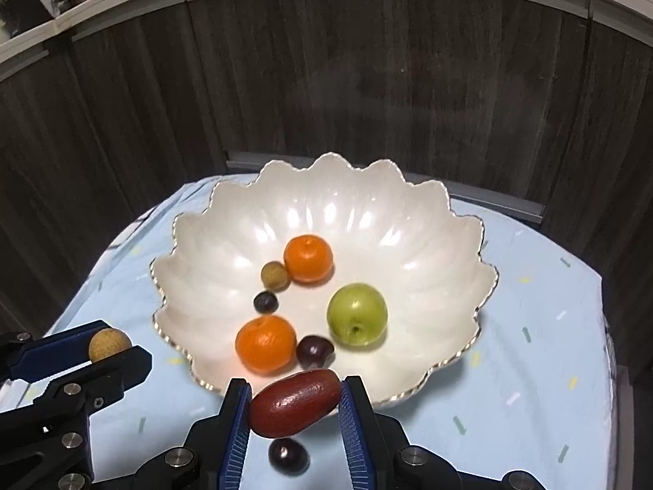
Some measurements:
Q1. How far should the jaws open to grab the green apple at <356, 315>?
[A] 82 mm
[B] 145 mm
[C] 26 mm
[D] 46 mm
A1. D

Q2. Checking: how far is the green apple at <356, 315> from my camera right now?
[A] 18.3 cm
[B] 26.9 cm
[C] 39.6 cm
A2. B

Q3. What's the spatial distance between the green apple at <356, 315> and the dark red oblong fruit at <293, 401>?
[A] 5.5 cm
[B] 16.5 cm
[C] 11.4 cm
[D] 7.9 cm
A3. B

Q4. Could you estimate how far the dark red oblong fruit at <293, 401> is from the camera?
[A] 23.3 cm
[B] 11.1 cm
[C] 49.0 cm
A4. B

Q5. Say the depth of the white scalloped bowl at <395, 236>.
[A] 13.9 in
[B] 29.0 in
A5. A

